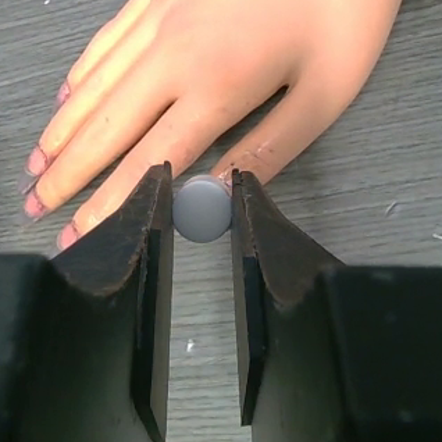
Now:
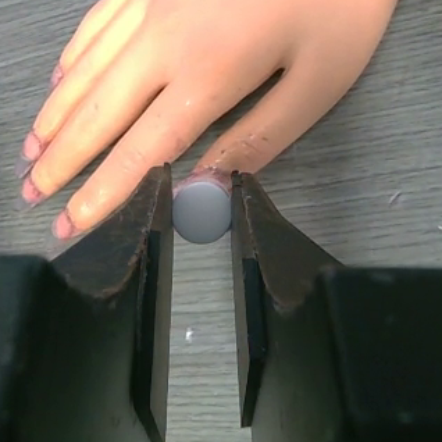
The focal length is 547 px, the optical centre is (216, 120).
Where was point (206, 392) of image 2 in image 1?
[207, 405]
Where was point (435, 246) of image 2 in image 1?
[430, 253]
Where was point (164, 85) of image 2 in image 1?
[175, 98]
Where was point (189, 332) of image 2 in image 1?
[190, 344]
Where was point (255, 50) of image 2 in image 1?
[263, 65]
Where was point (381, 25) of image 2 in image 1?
[379, 45]
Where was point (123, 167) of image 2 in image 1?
[131, 177]
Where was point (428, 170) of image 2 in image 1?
[422, 181]
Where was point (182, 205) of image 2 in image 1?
moved
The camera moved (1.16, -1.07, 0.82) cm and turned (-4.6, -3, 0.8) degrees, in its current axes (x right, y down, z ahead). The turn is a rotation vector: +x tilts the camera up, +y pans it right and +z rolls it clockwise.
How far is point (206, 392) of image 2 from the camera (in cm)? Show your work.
Match in image 1: (207, 405)
Lens distortion: small
Corrected for the turn = (207, 405) rotated by (4.6, 3, -0.8) degrees = (239, 351)
Parallax in y = 351 - 392 = -41 px
Pixels from centre = 351 - 120 = 231 px
Depth = (focal length × move down - pixels from centre × move ahead) / parallax = (547 × (-1.07) - 231 × 0.82) / (-41) = (-585.29 - 189.42) / (-41) = -774.71 / (-41) = 18.9 cm
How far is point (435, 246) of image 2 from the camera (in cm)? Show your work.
Match in image 1: (430, 253)
Lens distortion: small
Corrected for the turn = (430, 253) rotated by (4.6, 3, -0.8) degrees = (462, 206)
Parallax in y = 206 - 246 = -40 px
Pixels from centre = 206 - 120 = 86 px
Depth = (focal length × move down - pixels from centre × move ahead) / parallax = (547 × (-1.07) - 86 × 0.82) / (-40) = (-585.29 - 70.52) / (-40) = -655.81 / (-40) = 16.4 cm
